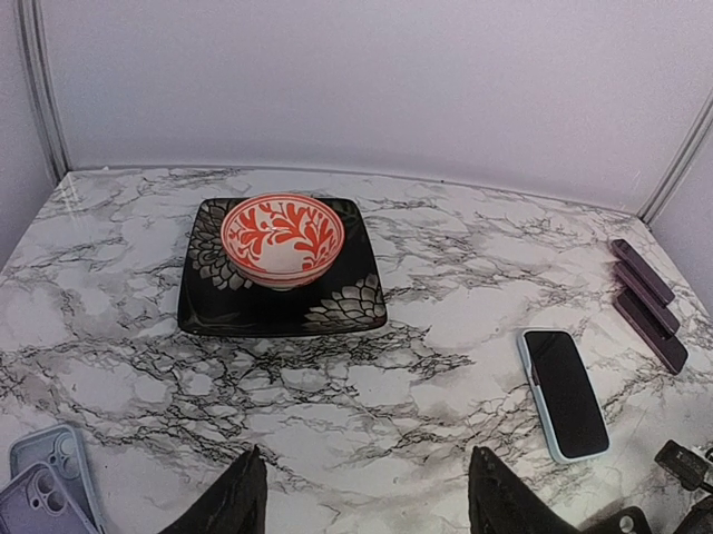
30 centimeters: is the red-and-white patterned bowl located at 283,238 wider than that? no
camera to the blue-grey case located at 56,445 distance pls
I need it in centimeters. Close to 21.3 centimeters.
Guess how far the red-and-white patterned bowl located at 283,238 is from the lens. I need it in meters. I'd estimate 0.385 meters.
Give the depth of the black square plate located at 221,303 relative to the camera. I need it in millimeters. Approximately 338 millimeters.
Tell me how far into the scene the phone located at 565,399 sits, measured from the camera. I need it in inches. Somewhere near 12.7 inches.
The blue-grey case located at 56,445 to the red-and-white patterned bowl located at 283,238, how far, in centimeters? About 29.8 centimeters, straight-line.
